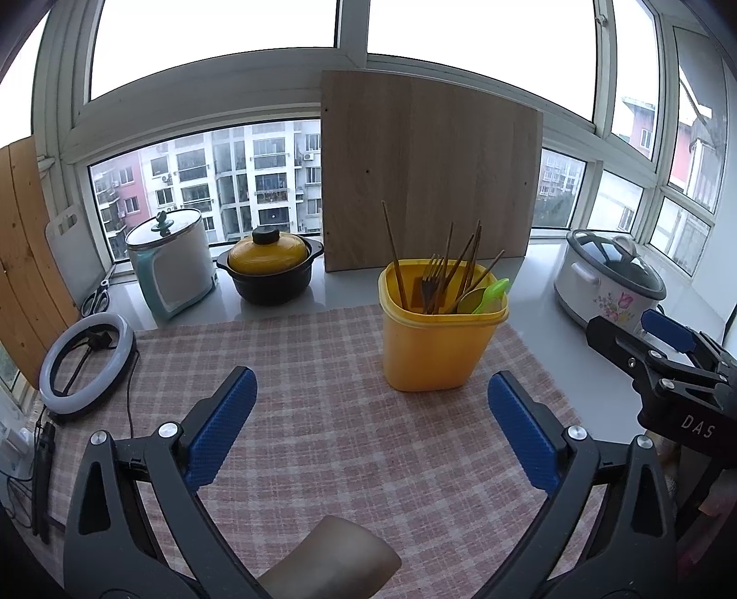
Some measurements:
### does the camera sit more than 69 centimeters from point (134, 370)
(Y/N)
N

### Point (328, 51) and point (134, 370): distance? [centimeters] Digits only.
66.4

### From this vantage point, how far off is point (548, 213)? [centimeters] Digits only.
84.2

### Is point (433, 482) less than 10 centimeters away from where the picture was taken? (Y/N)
N

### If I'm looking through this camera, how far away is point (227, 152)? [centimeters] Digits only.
52.2

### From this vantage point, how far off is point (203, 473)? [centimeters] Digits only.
6.3

